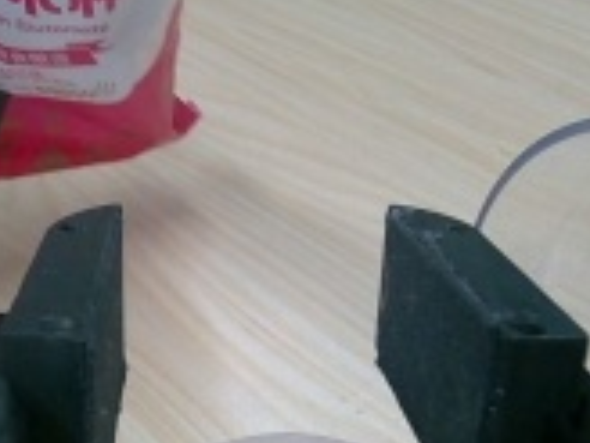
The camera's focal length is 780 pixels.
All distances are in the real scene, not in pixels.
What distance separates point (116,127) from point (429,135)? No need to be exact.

17 centimeters

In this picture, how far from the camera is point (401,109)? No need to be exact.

That's 42 centimeters.

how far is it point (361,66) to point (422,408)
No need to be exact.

About 37 centimeters.

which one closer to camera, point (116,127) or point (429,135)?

Pretty sure it's point (116,127).

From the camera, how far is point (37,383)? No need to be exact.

Looks like 7 centimeters.

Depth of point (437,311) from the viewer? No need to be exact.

It's roughly 9 centimeters from the lens.

